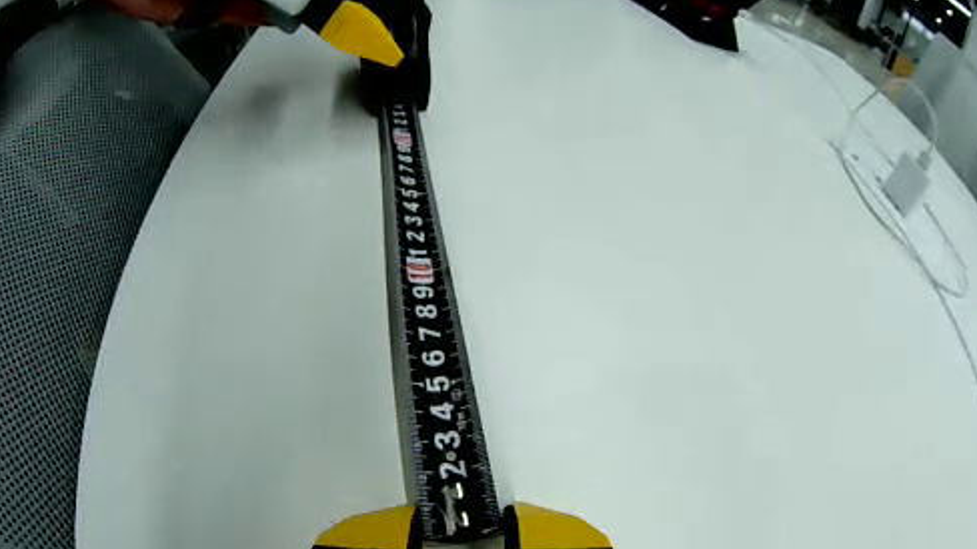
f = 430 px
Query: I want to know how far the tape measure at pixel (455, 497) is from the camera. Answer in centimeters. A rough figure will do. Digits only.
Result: 11
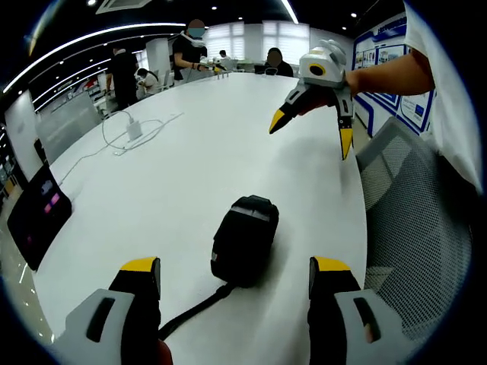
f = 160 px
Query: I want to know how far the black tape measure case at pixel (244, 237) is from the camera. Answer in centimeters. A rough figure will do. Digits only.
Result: 12
